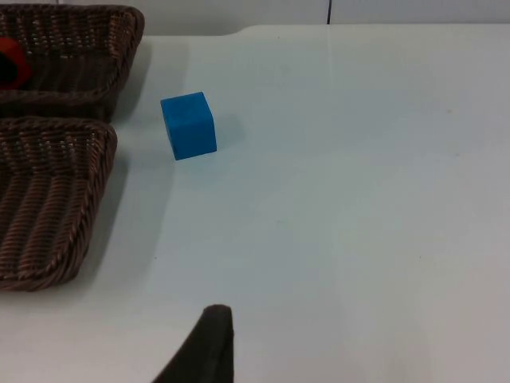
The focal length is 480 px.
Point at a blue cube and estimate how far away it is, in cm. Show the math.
Position in the image: (186, 113)
Endpoints: (183, 95), (197, 155)
Size in the image = √((197 − 183)² + (155 − 95)²) = 62 px
Physical size ≈ 6.7 cm
Distance = focal length × physical size / size in the image = 480 × 6.7 / 62 = 51.9 cm
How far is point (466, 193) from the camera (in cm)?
50.5
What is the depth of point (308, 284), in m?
0.440
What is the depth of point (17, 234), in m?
0.466
